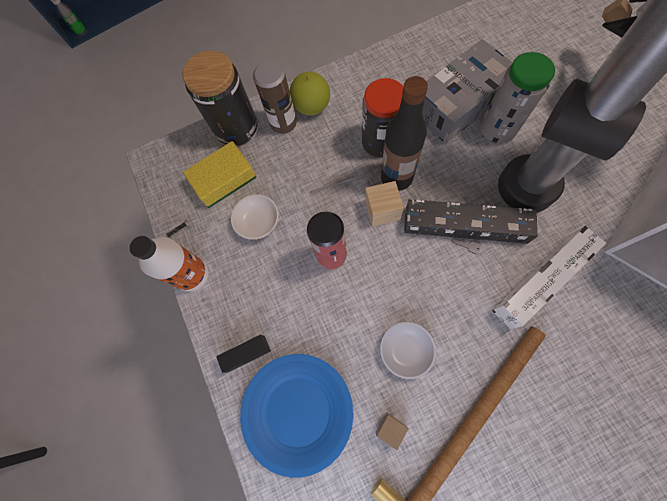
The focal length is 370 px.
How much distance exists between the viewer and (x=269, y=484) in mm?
549

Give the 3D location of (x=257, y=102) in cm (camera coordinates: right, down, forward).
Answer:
(-15.5, -30.0, 75.3)

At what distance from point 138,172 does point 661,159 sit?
0.955m

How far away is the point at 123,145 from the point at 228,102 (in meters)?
1.087

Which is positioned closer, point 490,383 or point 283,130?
point 490,383

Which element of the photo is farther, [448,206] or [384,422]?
[448,206]

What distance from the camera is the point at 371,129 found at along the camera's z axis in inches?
24.43

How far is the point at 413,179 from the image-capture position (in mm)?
667

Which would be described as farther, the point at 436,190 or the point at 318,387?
the point at 436,190

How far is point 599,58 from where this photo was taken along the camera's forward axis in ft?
2.405

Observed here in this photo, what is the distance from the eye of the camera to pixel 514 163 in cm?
63.9

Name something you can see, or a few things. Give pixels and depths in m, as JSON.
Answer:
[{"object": "box", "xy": [549, 278], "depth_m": 0.564}, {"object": "key", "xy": [469, 246], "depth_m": 0.633}, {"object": "sponge", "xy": [219, 174], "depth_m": 0.663}, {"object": "cube", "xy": [617, 11], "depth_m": 0.614}]

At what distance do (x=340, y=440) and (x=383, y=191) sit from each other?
39.2 cm

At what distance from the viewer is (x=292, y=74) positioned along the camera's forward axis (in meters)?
1.516

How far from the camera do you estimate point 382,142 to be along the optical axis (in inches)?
25.40

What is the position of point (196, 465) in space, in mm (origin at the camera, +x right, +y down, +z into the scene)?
(-410, 641, 1110)

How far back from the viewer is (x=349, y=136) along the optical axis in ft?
2.348

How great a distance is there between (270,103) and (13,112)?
5.116 ft
